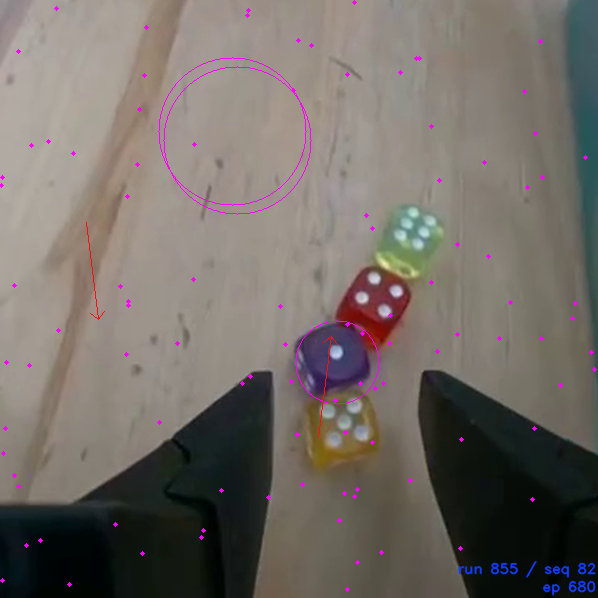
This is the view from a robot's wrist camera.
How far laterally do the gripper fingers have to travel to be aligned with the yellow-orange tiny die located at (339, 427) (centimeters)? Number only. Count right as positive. -0.1
